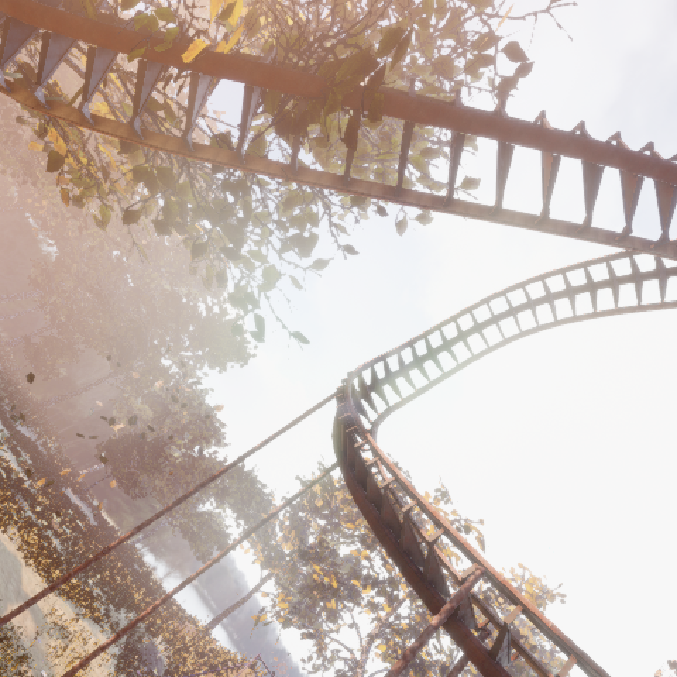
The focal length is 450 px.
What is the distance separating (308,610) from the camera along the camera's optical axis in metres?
63.0

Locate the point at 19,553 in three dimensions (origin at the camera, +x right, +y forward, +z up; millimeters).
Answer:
(-13597, 19866, -9343)

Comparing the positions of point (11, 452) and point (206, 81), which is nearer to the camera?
point (206, 81)

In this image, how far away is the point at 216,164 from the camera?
27.9 ft

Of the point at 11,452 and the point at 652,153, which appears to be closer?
the point at 652,153

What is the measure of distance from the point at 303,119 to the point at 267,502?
61.6 m

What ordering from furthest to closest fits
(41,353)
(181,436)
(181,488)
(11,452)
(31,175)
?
1. (181,436)
2. (181,488)
3. (41,353)
4. (31,175)
5. (11,452)

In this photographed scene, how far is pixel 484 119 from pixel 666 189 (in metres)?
4.16

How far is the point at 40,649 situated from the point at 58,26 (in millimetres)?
19719

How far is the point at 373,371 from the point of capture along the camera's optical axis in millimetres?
18788

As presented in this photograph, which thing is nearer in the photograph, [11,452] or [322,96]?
[322,96]

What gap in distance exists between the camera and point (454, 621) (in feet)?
25.0

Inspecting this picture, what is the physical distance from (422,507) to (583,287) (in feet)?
46.0

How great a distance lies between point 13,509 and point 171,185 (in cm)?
2156

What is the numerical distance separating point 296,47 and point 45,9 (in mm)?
4054

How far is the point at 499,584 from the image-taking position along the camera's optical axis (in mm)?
6984

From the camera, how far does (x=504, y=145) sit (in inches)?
317

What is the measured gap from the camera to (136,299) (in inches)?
2821

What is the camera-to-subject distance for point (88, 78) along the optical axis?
27.6 feet

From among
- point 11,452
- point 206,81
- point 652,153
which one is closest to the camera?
point 206,81

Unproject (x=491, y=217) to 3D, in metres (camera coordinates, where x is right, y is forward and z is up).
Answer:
(2.86, 8.32, 2.18)

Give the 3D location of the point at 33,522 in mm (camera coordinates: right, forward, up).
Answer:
(-15765, 24192, -9727)

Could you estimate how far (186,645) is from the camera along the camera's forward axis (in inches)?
1593
